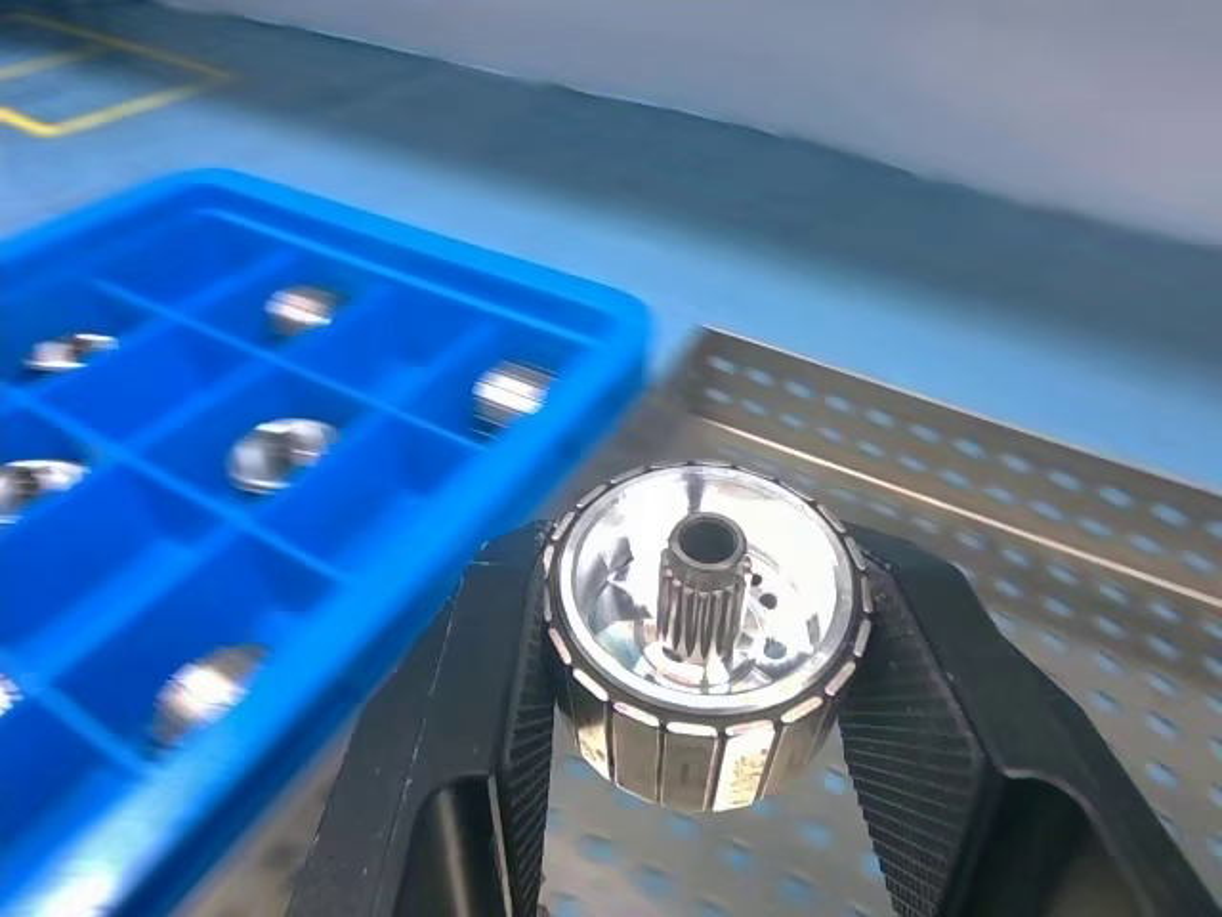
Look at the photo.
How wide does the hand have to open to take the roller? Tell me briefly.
Maybe 0.033 m.
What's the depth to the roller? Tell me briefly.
That's 0.077 m.
